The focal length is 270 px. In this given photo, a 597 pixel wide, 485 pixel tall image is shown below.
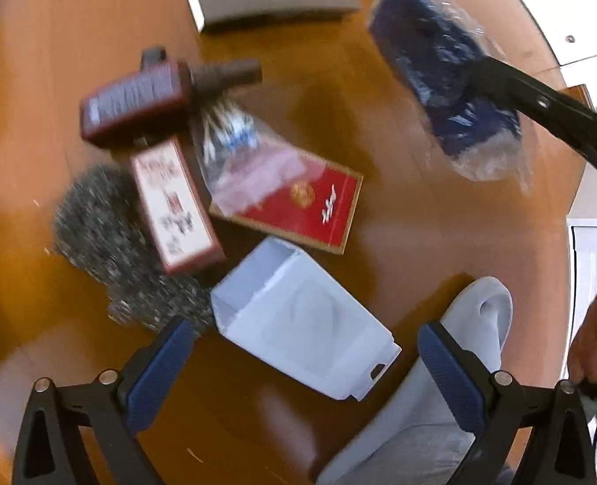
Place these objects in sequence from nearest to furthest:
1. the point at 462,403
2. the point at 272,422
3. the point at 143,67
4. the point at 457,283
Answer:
the point at 462,403 → the point at 143,67 → the point at 272,422 → the point at 457,283

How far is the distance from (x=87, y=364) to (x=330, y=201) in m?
0.217

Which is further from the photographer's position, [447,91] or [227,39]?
[227,39]

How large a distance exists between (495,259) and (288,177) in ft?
0.885

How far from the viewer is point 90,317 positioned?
0.459 feet

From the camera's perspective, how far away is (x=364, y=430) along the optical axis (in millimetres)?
206

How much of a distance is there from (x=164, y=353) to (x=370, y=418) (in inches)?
8.63

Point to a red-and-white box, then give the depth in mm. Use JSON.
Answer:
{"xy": [176, 209], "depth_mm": 120}

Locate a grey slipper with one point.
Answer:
(472,341)

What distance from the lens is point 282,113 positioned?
0.576 feet

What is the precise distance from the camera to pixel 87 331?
13.9 cm

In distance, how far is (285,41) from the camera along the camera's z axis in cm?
17.3

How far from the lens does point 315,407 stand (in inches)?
7.69

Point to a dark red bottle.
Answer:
(141, 99)

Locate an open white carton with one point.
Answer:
[304,319]

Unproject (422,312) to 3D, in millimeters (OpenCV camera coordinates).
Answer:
(114, 65, 225)

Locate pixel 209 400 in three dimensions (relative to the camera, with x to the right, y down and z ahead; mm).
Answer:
(-67, 119, 170)

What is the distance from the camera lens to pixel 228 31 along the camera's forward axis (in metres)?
0.159

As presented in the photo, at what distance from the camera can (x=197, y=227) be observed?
12.5 centimetres

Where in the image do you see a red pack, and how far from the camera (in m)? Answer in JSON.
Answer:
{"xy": [304, 204], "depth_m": 0.181}

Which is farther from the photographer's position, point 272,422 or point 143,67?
point 272,422

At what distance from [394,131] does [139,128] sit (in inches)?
7.67
